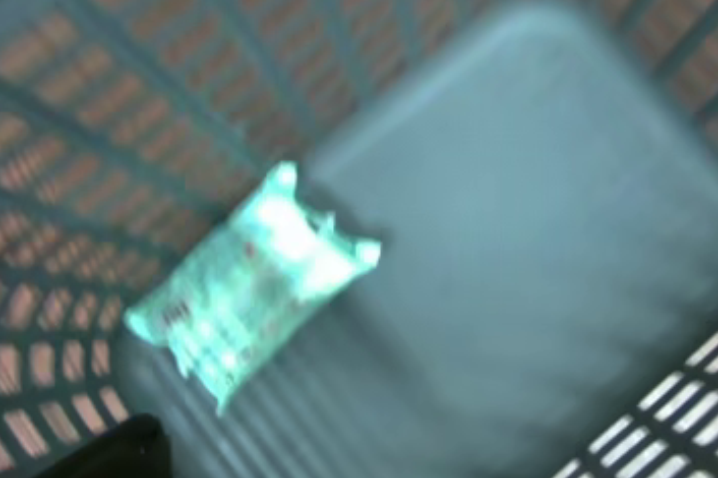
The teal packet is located 11.1 in from the end effector's fingertips.
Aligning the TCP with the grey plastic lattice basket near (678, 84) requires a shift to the right.
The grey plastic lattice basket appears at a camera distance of 15.1 in.
